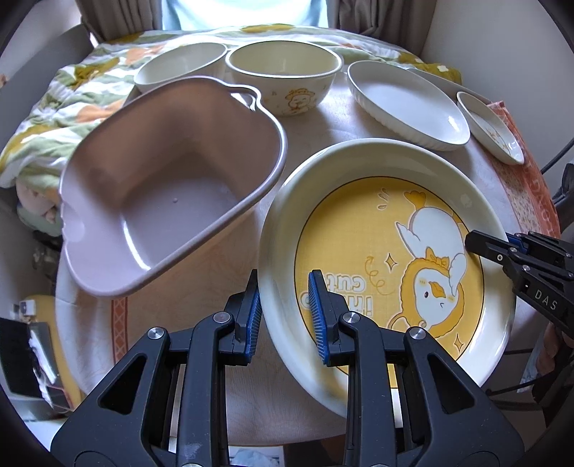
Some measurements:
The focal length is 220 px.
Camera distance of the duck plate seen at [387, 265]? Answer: 0.142 m
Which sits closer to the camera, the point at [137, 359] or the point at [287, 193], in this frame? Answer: the point at [137, 359]
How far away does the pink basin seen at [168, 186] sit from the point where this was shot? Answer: 0.178 m
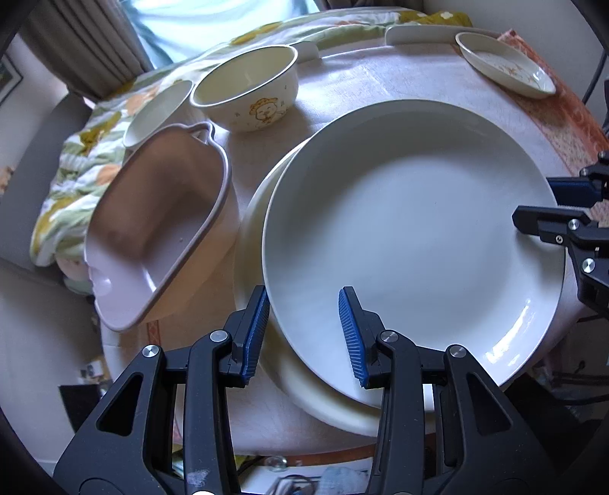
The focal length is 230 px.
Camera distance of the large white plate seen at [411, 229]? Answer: 0.140 m
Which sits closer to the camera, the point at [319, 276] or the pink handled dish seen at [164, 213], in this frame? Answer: the point at [319, 276]
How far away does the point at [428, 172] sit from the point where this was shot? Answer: 0.147 m
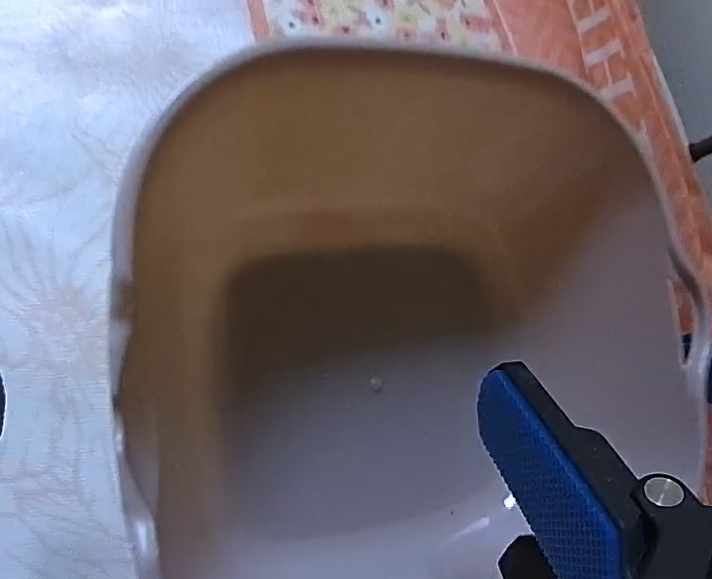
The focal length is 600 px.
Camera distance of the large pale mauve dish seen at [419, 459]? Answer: 0.187 m
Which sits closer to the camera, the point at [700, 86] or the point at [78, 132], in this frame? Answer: the point at [78, 132]
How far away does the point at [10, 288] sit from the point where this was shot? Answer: 0.147 m
